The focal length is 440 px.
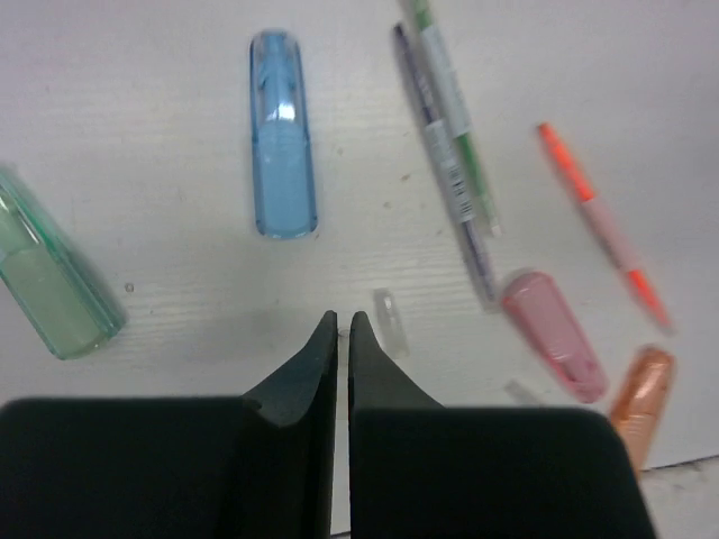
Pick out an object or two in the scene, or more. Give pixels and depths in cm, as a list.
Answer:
- green cap (56, 270): 17.6 cm
- green pen (455, 112): 20.1 cm
- blue cap (281, 135): 18.1 cm
- orange-pink pen (601, 225): 23.2 cm
- pink cap (553, 335): 23.0 cm
- dark pen (444, 157): 20.5 cm

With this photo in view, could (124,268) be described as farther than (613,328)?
No

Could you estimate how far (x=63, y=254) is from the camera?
180 mm

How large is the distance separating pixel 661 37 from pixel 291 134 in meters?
0.195

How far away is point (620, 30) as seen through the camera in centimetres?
21.5

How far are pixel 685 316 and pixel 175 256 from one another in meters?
0.279

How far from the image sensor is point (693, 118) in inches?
9.12

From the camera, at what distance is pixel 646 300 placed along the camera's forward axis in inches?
9.64

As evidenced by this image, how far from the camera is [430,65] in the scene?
0.650 feet

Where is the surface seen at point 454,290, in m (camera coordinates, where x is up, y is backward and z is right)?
(-0.009, -0.222, 0.045)

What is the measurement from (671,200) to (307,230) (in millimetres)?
200

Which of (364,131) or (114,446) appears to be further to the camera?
(364,131)

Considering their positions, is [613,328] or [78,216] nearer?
[78,216]

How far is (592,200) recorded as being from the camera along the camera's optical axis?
22.7 cm

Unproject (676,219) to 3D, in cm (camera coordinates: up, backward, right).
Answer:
(3.0, -24.1, 17.2)

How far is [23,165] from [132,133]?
0.146 feet

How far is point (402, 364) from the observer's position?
224 millimetres

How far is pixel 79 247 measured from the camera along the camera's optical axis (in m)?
0.186
